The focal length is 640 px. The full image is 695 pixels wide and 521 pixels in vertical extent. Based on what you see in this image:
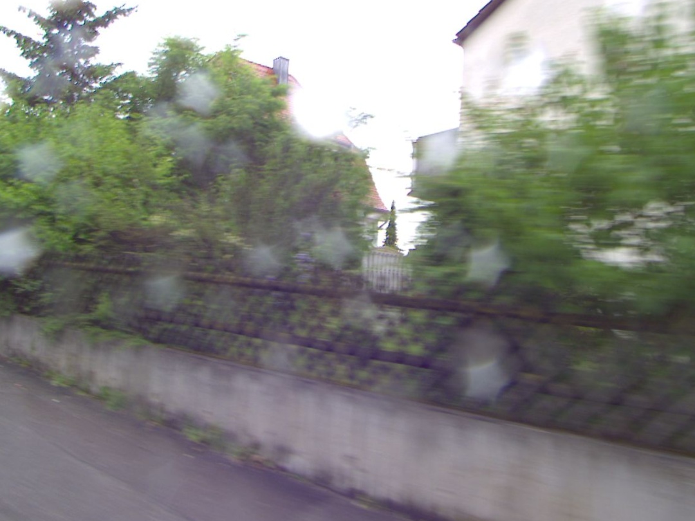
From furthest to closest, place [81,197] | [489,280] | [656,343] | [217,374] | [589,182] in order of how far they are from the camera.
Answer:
[81,197], [217,374], [489,280], [589,182], [656,343]

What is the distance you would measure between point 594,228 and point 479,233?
0.77 m

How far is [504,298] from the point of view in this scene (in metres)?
4.53

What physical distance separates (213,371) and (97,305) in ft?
6.21

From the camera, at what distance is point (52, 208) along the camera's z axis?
26.5 feet

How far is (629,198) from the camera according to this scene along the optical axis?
3427 millimetres

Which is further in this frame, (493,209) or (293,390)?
(293,390)

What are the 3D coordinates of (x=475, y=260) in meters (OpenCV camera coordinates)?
(0.91, 0.00, 4.60)

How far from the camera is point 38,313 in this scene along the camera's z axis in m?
7.50

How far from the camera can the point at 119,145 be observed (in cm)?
1014

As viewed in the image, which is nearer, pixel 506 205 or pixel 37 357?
pixel 506 205

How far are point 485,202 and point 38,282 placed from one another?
19.5 feet

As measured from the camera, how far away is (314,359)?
17.9ft

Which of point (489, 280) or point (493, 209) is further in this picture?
point (489, 280)

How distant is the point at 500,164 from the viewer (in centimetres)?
480

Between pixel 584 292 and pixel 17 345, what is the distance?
22.5 ft

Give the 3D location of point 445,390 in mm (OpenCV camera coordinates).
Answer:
(623, 804, 4065)

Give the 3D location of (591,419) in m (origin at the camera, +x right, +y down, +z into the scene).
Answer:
(1.33, 0.84, 3.51)

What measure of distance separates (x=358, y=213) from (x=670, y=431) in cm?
593

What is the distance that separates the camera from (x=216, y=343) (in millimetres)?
5365

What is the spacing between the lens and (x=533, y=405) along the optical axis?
3.73m

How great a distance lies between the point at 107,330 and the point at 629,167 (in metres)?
5.00

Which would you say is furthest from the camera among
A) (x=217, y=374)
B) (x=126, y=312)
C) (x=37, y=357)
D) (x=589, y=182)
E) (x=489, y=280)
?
(x=37, y=357)
